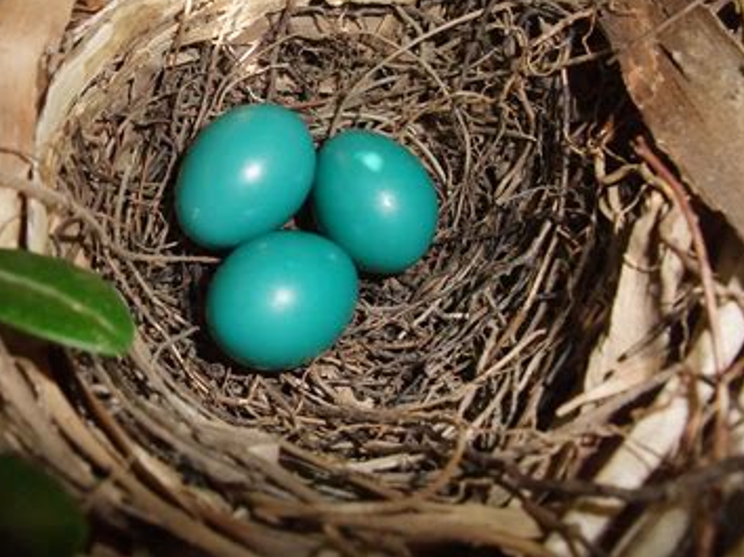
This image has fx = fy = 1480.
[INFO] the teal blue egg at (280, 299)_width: 2 centimetres
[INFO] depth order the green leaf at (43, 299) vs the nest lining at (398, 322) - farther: the nest lining
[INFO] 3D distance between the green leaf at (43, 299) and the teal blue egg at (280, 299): 6 centimetres
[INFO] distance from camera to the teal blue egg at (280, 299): 25 centimetres
